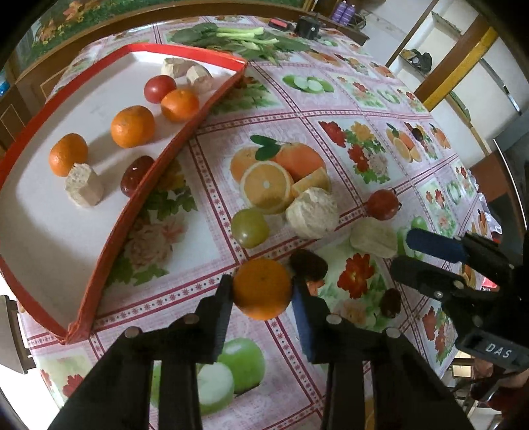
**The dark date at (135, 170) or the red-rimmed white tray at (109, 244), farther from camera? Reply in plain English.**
I'd go with the dark date.

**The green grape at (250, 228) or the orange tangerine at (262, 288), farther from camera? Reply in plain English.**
I'd go with the green grape.

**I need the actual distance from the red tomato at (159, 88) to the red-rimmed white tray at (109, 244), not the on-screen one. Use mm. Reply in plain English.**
Roughly 141 mm in a straight line.

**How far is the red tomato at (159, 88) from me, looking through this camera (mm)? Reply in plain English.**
About 132 mm from the camera.

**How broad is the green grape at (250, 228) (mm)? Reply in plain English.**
About 23 mm across.

